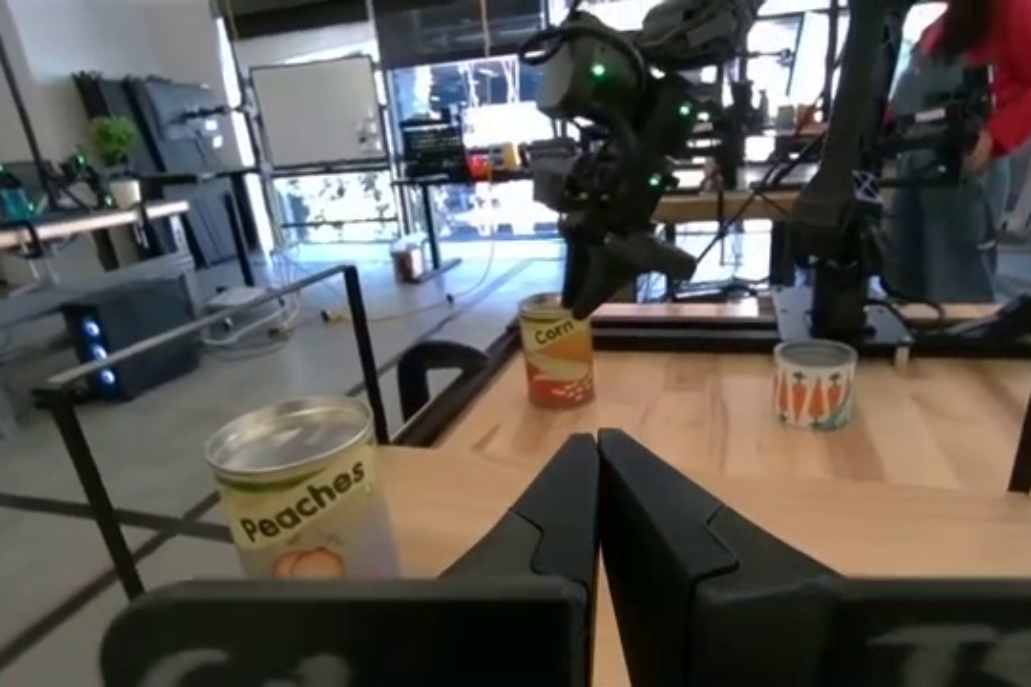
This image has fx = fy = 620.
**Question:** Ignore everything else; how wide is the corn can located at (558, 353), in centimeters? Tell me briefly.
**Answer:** The width of the corn can located at (558, 353) is 6.4 centimeters.

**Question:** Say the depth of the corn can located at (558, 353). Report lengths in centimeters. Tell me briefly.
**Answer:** The estimated depth of the corn can located at (558, 353) from the camera is 56.7 centimeters.

